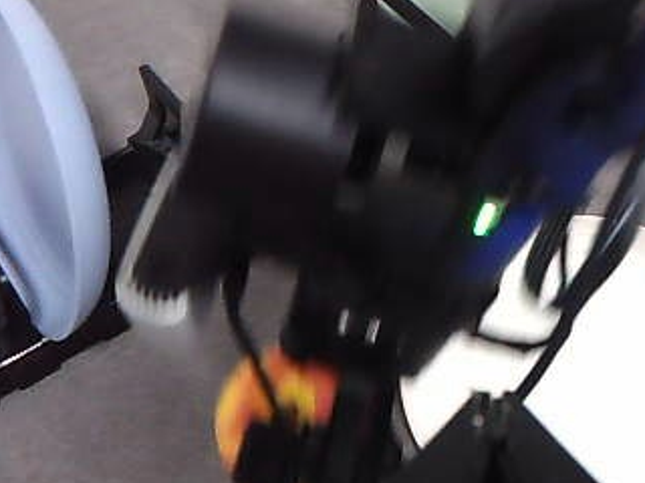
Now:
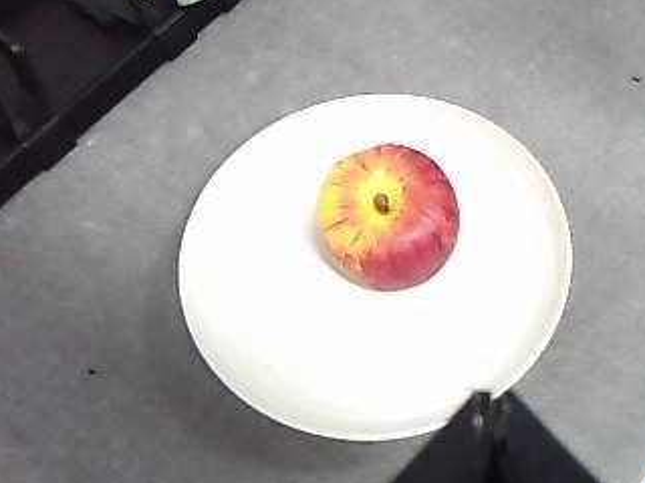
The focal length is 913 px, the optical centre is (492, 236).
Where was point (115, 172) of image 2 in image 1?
hidden
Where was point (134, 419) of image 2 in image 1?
hidden
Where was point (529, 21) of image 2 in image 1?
out of view
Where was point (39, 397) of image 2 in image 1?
hidden
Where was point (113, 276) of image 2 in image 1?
hidden
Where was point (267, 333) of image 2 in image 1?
hidden
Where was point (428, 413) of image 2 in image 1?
out of view
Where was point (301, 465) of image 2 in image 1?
out of view
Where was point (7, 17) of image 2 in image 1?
hidden
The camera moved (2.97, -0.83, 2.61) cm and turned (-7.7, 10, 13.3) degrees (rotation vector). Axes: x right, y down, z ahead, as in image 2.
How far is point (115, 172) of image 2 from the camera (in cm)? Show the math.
Same point in image 1: hidden, so can't triangulate
Depth ≈ 52.3 cm
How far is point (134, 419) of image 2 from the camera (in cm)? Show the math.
Same point in image 1: hidden, so can't triangulate
Depth ≈ 45.4 cm
